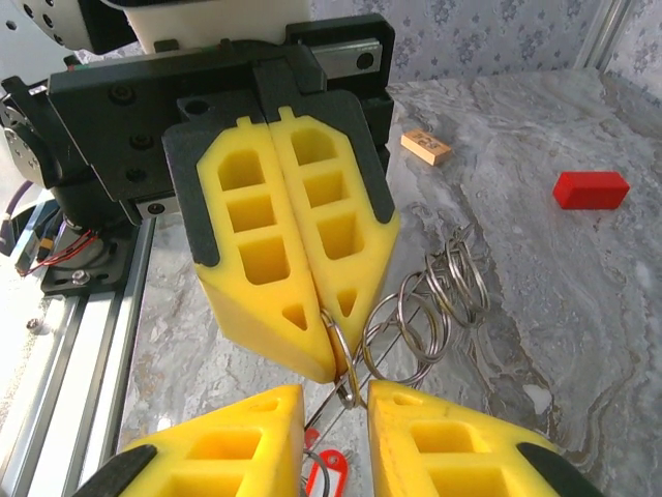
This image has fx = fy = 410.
Is the separation between the point at [303, 335] and the camera under 6 cm? no
Camera distance of the point at [54, 220]? It's roughly 42.5 cm from the lens.
How far away does the point at [325, 437] sit from the point where this was shot? I'd estimate 26.9 cm.
How far from the camera would you say the point at [293, 151] is? It's about 10.3 cm away.
Camera distance of the point at [626, 148]? 51.5 cm from the camera.
